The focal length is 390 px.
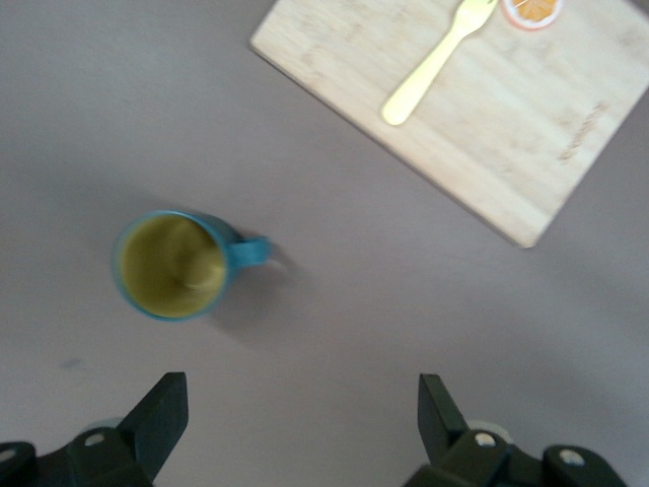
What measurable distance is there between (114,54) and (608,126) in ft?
1.55

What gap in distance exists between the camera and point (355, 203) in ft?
1.26

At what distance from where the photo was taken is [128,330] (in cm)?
38.4

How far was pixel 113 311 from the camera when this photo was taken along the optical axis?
382 millimetres

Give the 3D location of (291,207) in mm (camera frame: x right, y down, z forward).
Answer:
(-35, -39, 381)

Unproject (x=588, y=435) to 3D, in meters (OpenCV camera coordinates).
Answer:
(0.280, 0.201, 0.417)

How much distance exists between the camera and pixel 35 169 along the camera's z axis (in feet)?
1.20

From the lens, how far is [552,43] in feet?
1.20

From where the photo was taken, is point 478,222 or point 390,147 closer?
point 390,147

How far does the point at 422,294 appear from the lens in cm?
39.5

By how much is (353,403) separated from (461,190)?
0.782 feet

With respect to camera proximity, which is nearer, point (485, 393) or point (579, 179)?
point (579, 179)

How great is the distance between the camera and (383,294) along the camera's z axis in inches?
15.48

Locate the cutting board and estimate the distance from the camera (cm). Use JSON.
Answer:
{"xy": [487, 112], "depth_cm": 36.8}

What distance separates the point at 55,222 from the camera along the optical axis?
1.220ft

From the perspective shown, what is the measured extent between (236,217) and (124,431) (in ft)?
0.92

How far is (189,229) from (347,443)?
0.884 feet

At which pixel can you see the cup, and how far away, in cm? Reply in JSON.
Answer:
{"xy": [174, 266], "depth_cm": 37.7}
